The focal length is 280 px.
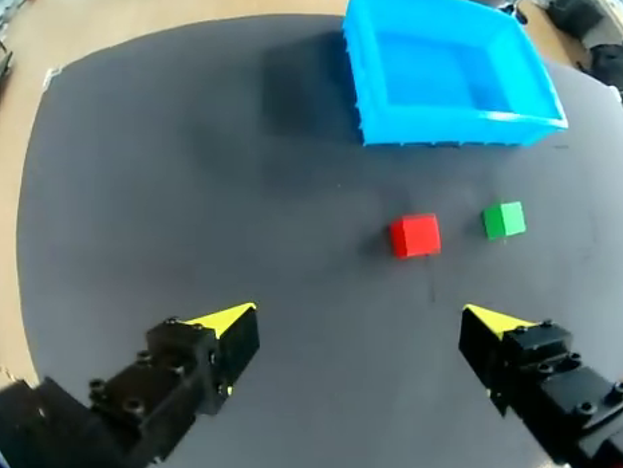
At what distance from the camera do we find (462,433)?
0.213 meters

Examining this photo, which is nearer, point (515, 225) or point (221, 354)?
point (221, 354)

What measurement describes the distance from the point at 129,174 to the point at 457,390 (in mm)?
380

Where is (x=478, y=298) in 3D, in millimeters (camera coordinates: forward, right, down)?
(231, 156, 66)

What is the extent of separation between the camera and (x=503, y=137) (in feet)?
0.762

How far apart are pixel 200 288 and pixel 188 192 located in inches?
3.27

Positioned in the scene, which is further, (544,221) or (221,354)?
(544,221)

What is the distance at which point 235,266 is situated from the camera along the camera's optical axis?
0.227 m

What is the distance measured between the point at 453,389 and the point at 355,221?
192 millimetres

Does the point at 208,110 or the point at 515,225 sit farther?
the point at 208,110

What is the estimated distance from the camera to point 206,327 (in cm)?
8.6

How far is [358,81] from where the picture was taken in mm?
234

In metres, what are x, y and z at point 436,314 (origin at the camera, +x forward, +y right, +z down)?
(0.227, 0.108, 0.074)

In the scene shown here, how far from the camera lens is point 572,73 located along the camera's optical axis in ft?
0.966

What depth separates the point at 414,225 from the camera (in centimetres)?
21.3

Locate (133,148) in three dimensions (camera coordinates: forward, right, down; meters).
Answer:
(0.234, -0.183, -0.078)

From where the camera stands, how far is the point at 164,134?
9.35 inches

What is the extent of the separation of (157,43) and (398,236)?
0.353 metres

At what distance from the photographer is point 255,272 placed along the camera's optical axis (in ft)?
0.746

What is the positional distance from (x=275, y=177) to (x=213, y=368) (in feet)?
0.607

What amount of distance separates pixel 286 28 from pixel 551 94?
0.313m
